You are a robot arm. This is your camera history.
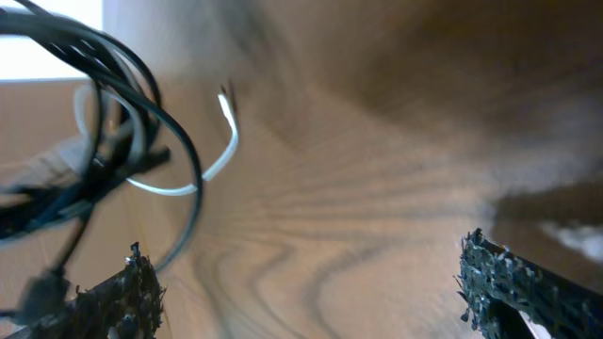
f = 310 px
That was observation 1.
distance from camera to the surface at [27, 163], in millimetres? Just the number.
744

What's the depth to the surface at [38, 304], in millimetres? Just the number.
125

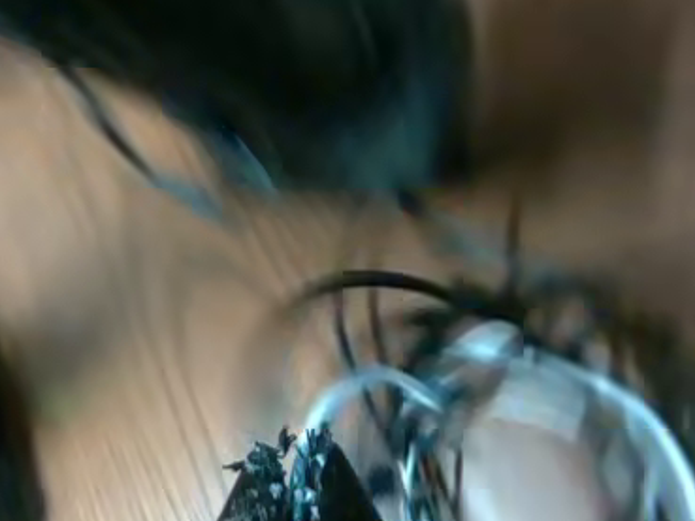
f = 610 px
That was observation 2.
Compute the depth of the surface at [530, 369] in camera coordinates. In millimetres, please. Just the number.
247

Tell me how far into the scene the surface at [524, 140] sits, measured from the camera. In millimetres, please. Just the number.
285

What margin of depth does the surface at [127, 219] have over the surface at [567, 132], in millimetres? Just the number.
120

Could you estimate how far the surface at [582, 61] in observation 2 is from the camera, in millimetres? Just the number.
287

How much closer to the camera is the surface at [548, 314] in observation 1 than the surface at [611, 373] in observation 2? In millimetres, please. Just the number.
171

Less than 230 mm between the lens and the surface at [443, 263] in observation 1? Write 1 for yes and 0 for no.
1

